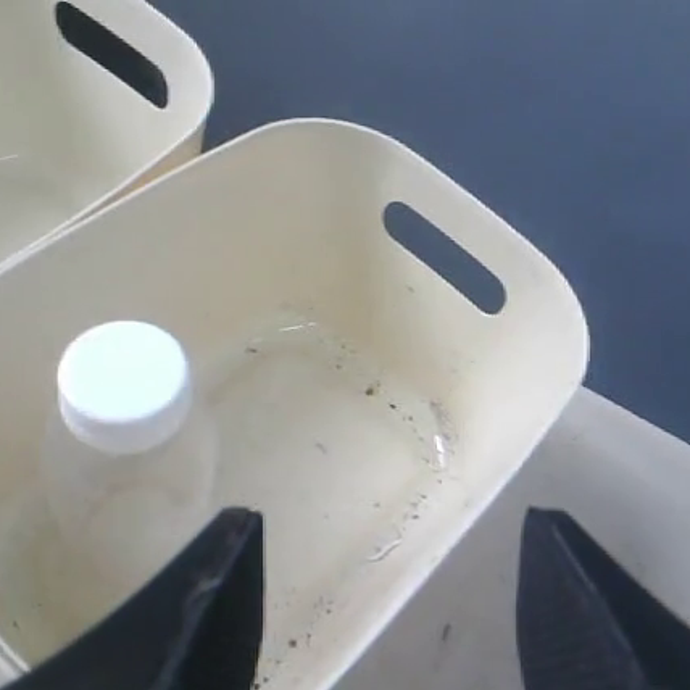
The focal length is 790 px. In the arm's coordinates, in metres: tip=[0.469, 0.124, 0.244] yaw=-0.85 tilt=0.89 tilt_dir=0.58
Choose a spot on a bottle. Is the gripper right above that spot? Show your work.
Bottle: pixel (129, 452)
Where the gripper would land: (308, 680)
Error right in the image ≈ -0.063 m
Error up in the image ≈ 0.068 m
Image right, in the arm's axes = (cos(yaw), sin(yaw)) = (cos(-0.85), sin(-0.85)) = (0.660, -0.751)
Image up, in the arm's axes = (-sin(yaw), cos(yaw)) = (0.751, 0.660)
Move = error right * image right + error up * image up = -0.063 * (0.660, -0.751) + 0.068 * (0.751, 0.660) = (0.009, 0.092) m
New position = tip + move = (0.469, 0.124) + (0.009, 0.092) = (0.478, 0.216) m
Distance to move = sqrt(0.009^2 + 0.092^2) = 0.092 m
Lined up (within 0.02 m)? 0.092 >= 0.02, so no
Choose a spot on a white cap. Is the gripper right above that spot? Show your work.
White cap: pixel (124, 378)
Where the gripper would land: (308, 680)
Error right in the image ≈ -0.066 m
Error up in the image ≈ 0.086 m
Image right, in the arm's axes = (cos(yaw), sin(yaw)) = (cos(-0.85), sin(-0.85)) = (0.660, -0.751)
Image up, in the arm's axes = (-sin(yaw), cos(yaw)) = (0.751, 0.660)
Move = error right * image right + error up * image up = -0.066 * (0.660, -0.751) + 0.086 * (0.751, 0.660) = (0.021, 0.106) m
New position = tip + move = (0.469, 0.124) + (0.021, 0.106) = (0.490, 0.230) m
Distance to move = sqrt(0.021^2 + 0.106^2) = 0.108 m
Lined up (within 0.02 m)? 0.108 >= 0.02, so no
